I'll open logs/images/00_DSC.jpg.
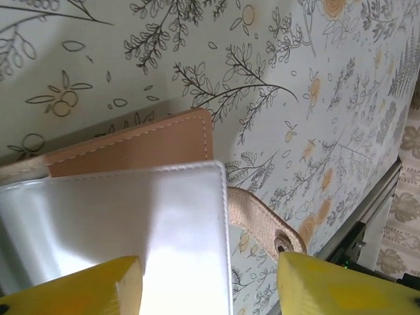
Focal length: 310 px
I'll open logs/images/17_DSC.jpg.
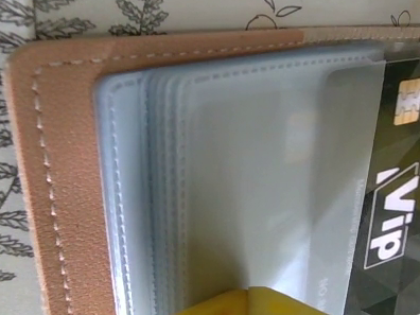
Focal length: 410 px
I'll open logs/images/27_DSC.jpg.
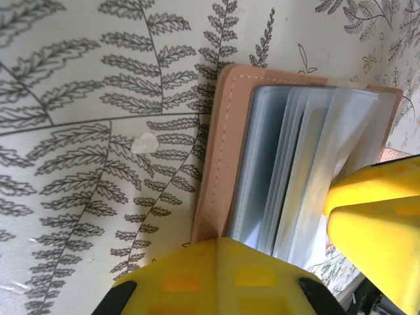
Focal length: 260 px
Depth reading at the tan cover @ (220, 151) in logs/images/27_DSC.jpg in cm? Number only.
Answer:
7.4
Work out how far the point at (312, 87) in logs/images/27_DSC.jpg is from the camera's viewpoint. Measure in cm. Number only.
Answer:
9.7
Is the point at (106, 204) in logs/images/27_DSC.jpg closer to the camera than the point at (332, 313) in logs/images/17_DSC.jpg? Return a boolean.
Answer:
true
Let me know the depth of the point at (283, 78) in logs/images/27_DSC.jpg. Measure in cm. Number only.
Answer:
8.2
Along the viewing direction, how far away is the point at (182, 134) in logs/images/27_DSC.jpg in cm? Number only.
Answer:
7.2
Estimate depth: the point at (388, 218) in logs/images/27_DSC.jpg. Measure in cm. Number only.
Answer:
9.1
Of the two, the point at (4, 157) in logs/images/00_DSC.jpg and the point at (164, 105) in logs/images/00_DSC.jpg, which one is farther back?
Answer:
point at (164, 105) in logs/images/00_DSC.jpg
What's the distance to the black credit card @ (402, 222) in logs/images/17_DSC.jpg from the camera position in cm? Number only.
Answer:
11.3
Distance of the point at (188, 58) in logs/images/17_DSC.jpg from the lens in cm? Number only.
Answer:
7.4
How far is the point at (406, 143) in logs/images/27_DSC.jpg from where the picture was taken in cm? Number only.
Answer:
25.2
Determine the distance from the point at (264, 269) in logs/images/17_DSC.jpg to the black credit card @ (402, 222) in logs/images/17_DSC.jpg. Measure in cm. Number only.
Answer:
4.8
